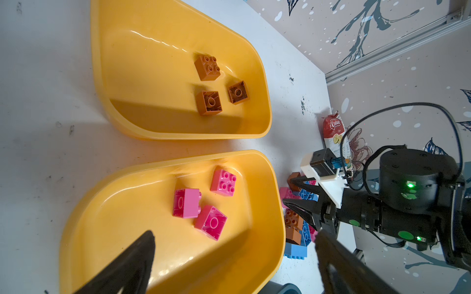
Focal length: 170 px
Prompt: Which way must the studded pink cube seen at (223, 185) move to reach the blue lego seen at (295, 251), left or right?
Response: Right.

Prompt: Tell me whether the small brown lego seen at (208, 69) is left or right of the blue lego seen at (295, 251) in the image.
Response: Left.

Prompt: From where the camera sits, is the blue lego seen at (295, 251) closer or farther than the pink lego seen at (210, 223)?
Response: Farther.

Prompt: Which way, up or down in the image, would the pink lego seen at (210, 223) have to slide to end up at the small brown lego seen at (208, 69)?
Response: Up.

Prompt: Using the blue lego seen at (295, 251) as the anchor, say whether the pink lego seen at (210, 223) is right or left of it in the image.
Response: Left.

